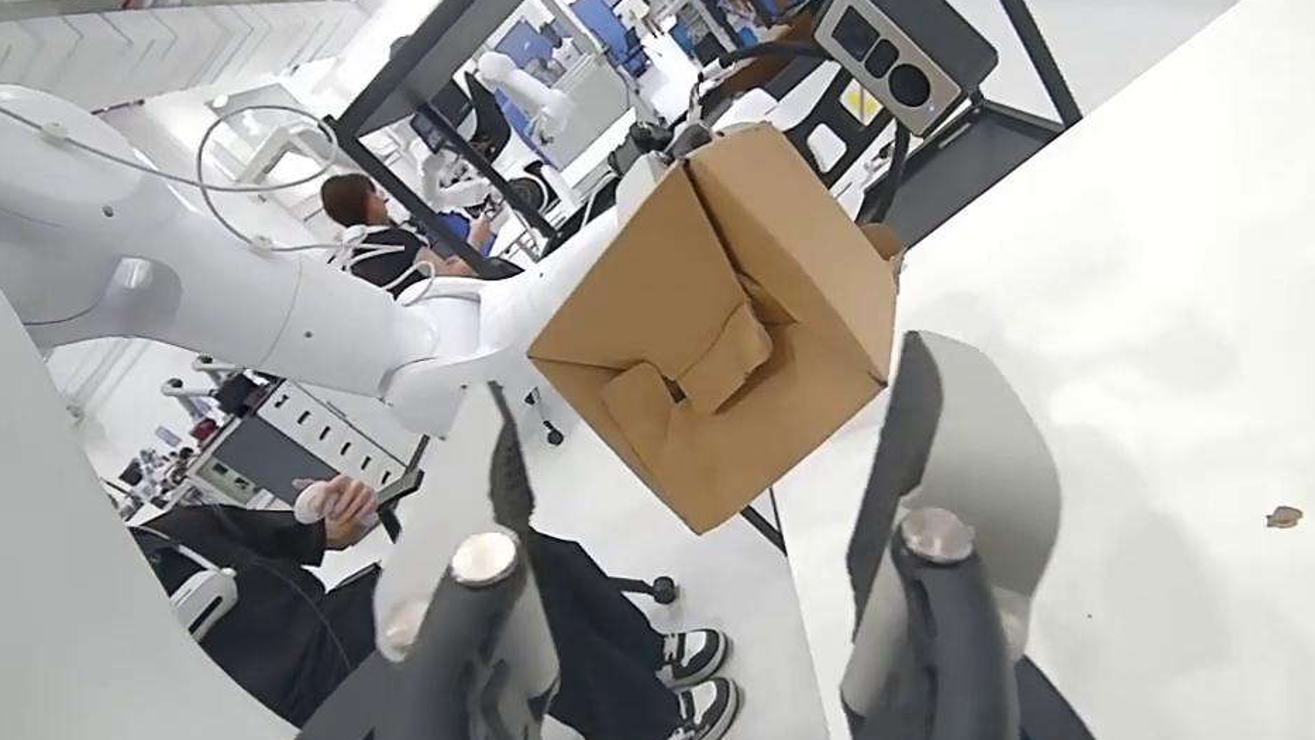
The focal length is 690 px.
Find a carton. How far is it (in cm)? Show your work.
Position in the image: (726, 334)
Edges: (631, 216), (835, 428)
Apparent size = √((835 − 631)² + (428 − 216)²) = 294 px
Physical size ≈ 8.8 cm
Depth = focal length × physical size / apparent size = 690 × 8.8 / 294 = 20.7 cm
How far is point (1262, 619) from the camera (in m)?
0.27
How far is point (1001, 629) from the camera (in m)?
0.07
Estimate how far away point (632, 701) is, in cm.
95.0
